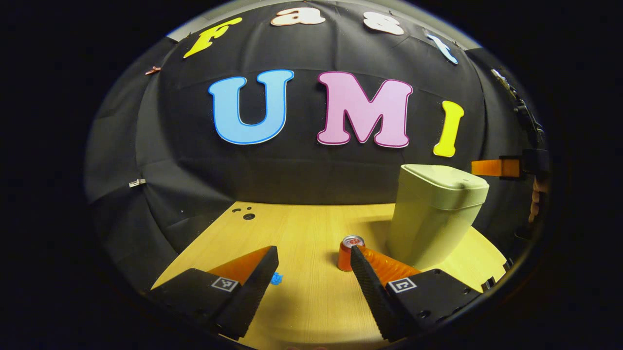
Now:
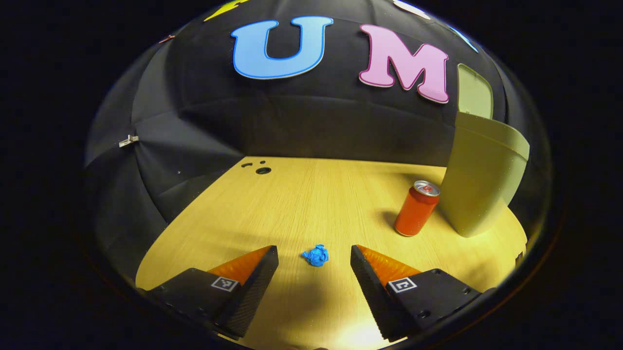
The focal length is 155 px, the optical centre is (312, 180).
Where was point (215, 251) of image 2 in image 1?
hidden
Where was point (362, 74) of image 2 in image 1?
[319, 135]
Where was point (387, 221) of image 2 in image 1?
[333, 261]
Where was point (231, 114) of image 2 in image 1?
[221, 170]
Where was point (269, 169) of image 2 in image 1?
[254, 215]
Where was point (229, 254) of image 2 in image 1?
hidden
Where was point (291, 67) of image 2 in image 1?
[261, 133]
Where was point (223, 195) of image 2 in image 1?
[218, 236]
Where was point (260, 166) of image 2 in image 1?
[247, 211]
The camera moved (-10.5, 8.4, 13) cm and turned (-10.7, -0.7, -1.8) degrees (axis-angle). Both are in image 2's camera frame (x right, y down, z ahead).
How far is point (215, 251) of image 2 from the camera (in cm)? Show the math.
Match in image 1: hidden, so can't triangulate
Depth: about 20.9 cm
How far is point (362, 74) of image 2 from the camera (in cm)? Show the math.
Match in image 1: (319, 135)
Lens distortion: too large to triangulate
Depth: about 34.5 cm
